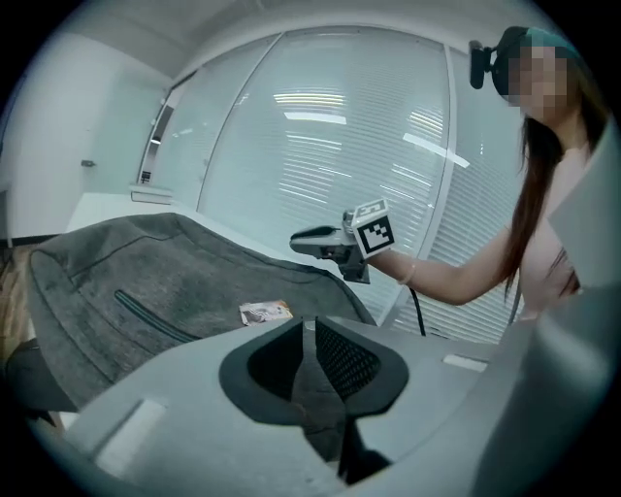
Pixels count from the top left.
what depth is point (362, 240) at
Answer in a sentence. The depth of point (362, 240) is 22.0 centimetres.
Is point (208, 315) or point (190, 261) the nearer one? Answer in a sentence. Measured from the camera, the closer of point (208, 315) and point (190, 261) is point (208, 315).
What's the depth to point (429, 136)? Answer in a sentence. Point (429, 136) appears at a camera distance of 39.0 centimetres.
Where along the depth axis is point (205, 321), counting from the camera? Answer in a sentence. The estimated depth of point (205, 321) from the camera is 13.7 centimetres.
